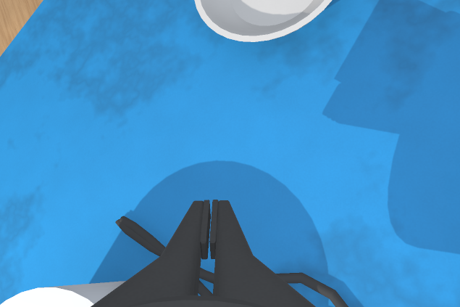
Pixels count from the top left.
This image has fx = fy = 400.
Going 14 cm along the direction the fingers point: short of the surface at (218, 41) still? Yes or no?
no
gripper has to go left to reach the surface at (1, 46)? Yes or no?
yes
Tell me the distance between the camera and the surface at (1, 46). A rough figure will do. Tell me briefly.
The depth is 27 cm.
Is the surface at (218, 41) on the gripper's line, within 4 cm? Yes or no?
yes
